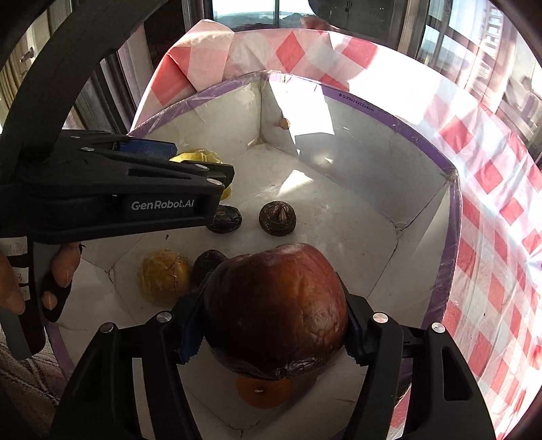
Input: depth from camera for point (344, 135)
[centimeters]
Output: Roughly 20.9 cm.
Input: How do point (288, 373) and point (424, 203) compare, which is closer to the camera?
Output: Point (288, 373).
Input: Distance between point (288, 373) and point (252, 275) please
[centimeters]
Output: Roughly 4.1 cm.
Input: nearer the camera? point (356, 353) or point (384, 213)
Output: Point (356, 353).
